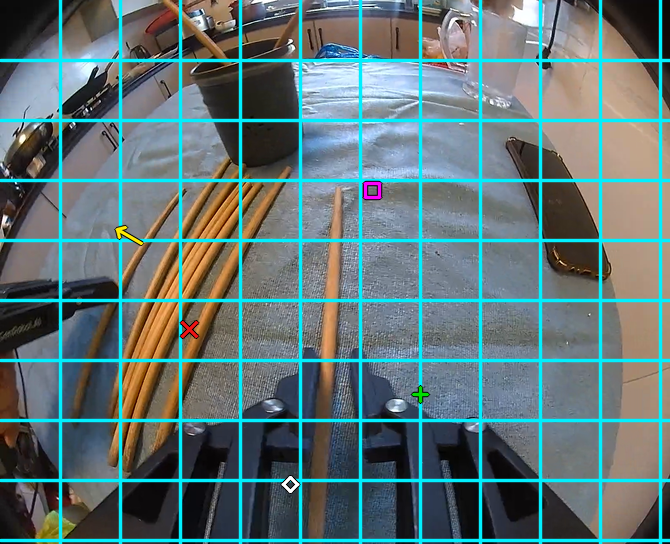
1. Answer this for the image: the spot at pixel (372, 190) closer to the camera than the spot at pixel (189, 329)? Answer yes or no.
No
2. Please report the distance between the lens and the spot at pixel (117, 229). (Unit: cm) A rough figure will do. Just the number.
20
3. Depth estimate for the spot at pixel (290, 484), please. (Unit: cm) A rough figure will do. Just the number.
10
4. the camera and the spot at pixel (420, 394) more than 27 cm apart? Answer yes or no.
No
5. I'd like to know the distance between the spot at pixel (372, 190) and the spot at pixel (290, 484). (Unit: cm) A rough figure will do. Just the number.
19
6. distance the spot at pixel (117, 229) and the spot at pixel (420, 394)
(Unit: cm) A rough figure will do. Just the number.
31
